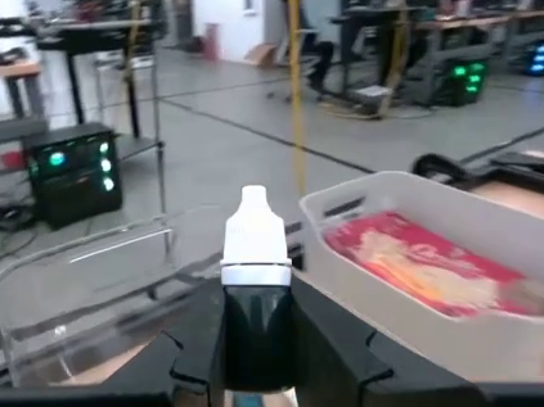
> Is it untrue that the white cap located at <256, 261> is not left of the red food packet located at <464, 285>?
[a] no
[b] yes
b
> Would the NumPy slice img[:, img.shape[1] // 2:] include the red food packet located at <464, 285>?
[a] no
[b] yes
b
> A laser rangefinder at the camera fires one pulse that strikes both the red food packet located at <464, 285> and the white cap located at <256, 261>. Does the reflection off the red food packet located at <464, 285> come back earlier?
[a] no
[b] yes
a
